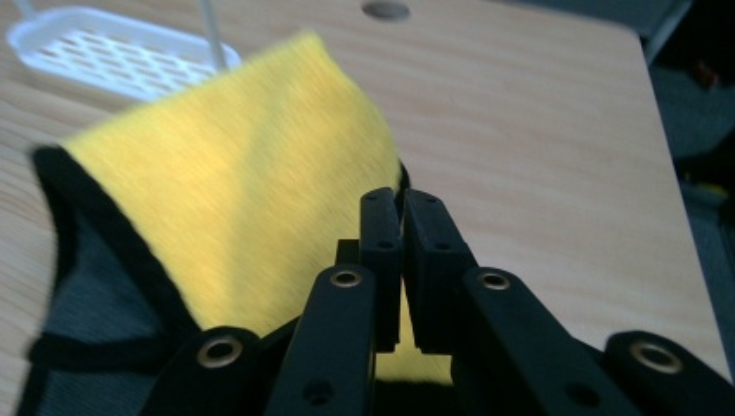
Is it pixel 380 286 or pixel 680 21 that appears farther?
pixel 680 21

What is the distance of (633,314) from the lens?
0.585 ft

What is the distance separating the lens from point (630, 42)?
0.369 m

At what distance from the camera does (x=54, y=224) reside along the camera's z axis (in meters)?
0.178

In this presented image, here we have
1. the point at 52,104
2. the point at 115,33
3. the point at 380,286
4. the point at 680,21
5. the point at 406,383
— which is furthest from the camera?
the point at 680,21

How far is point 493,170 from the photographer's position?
0.236 m

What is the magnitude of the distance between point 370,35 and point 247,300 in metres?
0.275

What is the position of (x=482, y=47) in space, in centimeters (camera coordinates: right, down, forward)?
(10.5, -14.5, 34.0)

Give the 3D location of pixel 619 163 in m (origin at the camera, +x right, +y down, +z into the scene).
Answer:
(0.168, -0.029, 0.249)

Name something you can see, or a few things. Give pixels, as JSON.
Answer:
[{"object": "cloth", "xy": [234, 208]}]

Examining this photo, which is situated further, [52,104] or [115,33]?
[115,33]

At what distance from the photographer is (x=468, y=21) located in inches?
14.72

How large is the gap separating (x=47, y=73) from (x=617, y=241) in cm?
37.3

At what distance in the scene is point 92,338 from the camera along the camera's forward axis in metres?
0.150

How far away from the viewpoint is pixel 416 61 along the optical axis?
0.318 m

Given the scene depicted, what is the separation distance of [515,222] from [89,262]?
21.3 centimetres

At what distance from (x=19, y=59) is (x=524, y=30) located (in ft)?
1.410

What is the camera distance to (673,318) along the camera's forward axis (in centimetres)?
17.8
